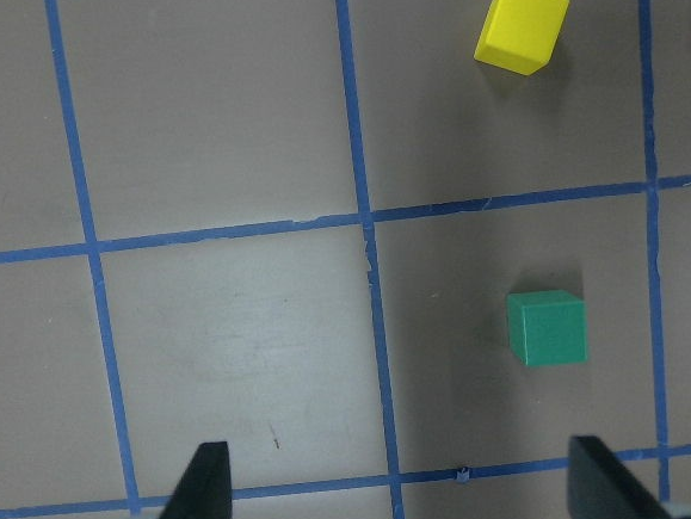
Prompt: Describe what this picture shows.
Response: A view from above shows a green block and a yellow block on a grey surface marked with blue lines, with dark gripper fingers at the bottom edge.

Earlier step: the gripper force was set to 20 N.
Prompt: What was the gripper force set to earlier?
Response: 20 N

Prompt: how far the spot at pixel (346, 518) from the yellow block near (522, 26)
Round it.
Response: Around 44 cm

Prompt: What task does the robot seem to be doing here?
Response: It seems to be getting ready to pick up or move blocks on a flat surface.

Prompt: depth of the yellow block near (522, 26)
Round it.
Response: Around 40 cm

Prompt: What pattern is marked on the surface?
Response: Blue lines form a grid across the grey surface.

